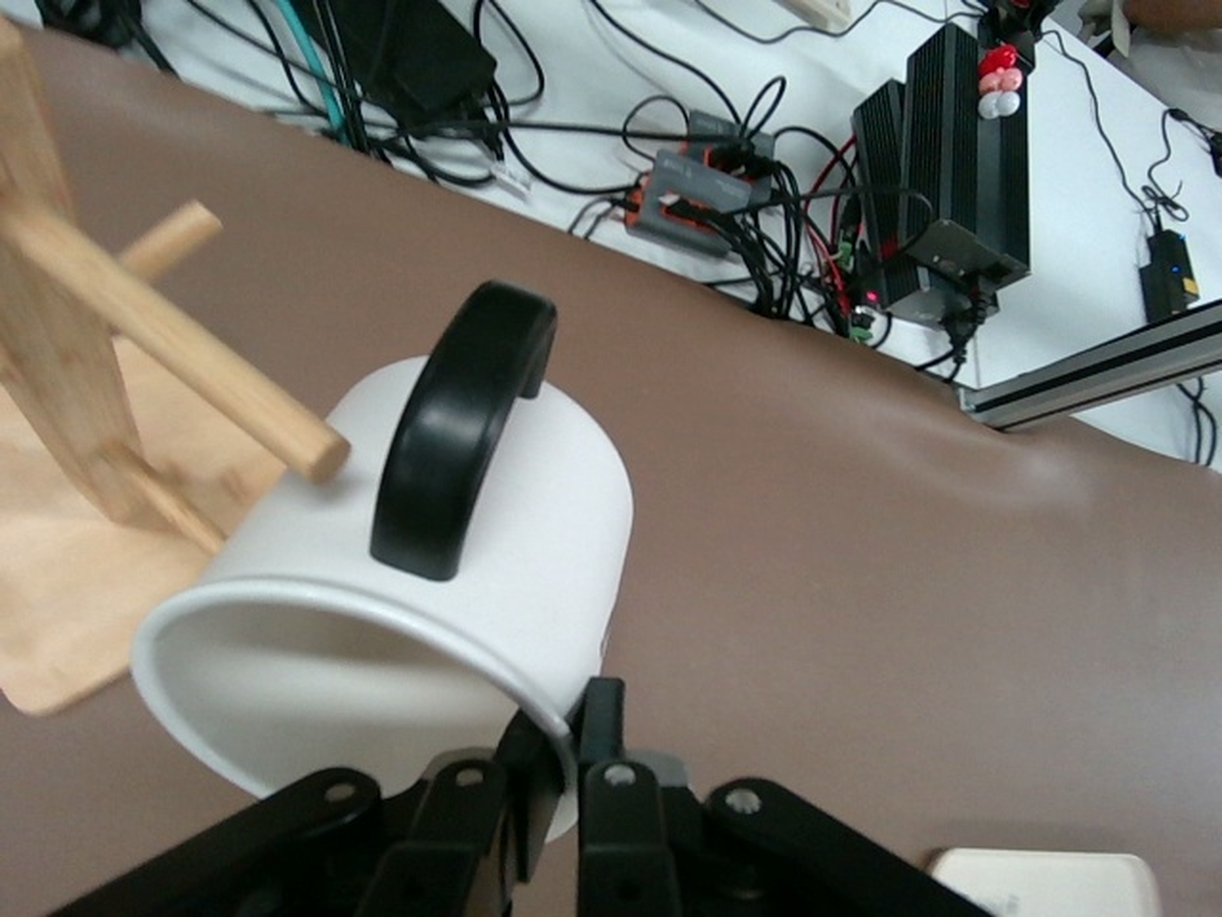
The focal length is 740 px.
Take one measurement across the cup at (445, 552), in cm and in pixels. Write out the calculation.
Actual span ≈ 7.9 cm
Endpoints: (248, 514), (617, 585)
Span in pixels = √((617 - 248)² + (585 - 514)²) = 376 px
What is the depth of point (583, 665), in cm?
14.8
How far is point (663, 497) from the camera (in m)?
0.563
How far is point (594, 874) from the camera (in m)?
0.088
